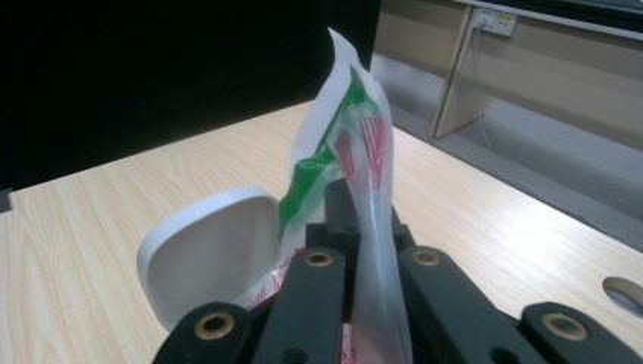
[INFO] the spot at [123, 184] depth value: 42.4 cm
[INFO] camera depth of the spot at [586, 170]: 173.2 cm
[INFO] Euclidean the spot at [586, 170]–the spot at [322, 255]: 217.5 cm
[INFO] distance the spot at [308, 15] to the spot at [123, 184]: 64.0 cm
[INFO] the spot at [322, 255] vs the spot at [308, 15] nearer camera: the spot at [322, 255]
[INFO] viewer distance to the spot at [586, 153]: 186.8 cm
